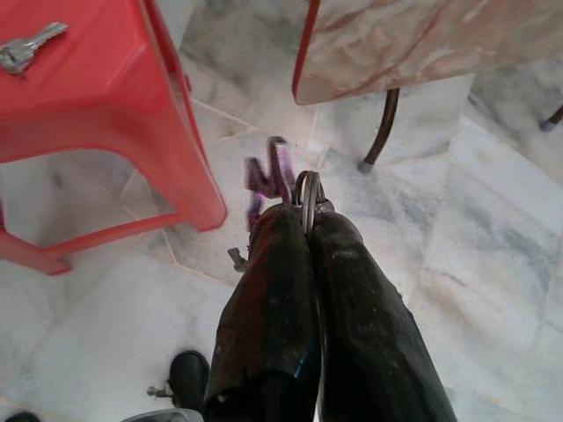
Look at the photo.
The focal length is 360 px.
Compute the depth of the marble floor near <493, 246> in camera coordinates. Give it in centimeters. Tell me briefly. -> Roughly 76.9 centimetres from the viewpoint.
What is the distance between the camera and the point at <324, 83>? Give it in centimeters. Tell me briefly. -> Around 42.4 centimetres.
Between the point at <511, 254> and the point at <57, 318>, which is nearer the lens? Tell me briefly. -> The point at <57, 318>, it seems.
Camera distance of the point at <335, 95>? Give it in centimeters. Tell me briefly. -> About 46.5 centimetres from the camera.
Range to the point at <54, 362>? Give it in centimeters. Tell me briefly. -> The point at <54, 362> sits about 58.8 centimetres away.
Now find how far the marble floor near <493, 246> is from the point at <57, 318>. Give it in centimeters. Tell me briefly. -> Just about 86.5 centimetres.
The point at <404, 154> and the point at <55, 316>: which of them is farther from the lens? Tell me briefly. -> The point at <404, 154> is further away.
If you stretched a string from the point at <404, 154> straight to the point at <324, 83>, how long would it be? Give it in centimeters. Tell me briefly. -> ~41.5 centimetres
